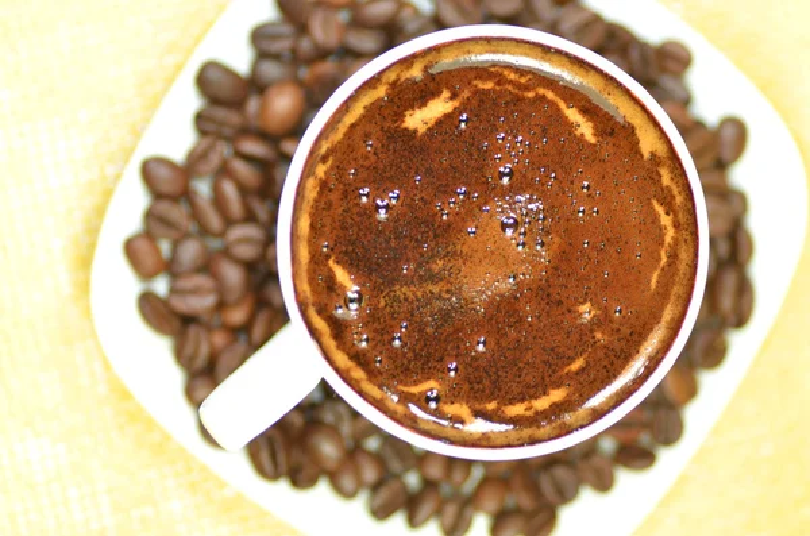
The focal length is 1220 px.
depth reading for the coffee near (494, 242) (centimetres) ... 22.3
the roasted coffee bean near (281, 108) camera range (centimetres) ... 24.7
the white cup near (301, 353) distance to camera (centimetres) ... 22.3
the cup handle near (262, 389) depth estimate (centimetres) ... 22.0
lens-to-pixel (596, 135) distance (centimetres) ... 22.3
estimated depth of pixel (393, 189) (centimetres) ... 22.2
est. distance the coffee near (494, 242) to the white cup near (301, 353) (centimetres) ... 4.1
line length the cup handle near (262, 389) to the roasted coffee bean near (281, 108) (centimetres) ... 6.0
